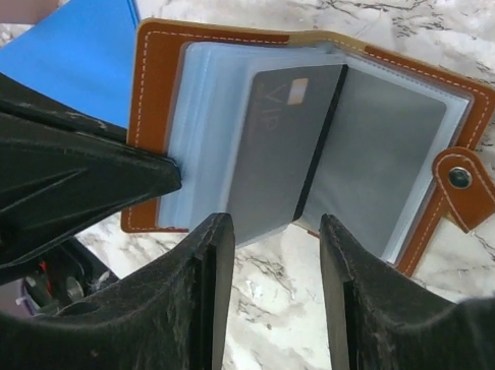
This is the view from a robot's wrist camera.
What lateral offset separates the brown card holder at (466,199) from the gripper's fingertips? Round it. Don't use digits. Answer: Right three inches.
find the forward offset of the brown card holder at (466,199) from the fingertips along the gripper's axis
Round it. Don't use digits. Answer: One inch.
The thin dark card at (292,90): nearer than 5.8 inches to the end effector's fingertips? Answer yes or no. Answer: Yes.
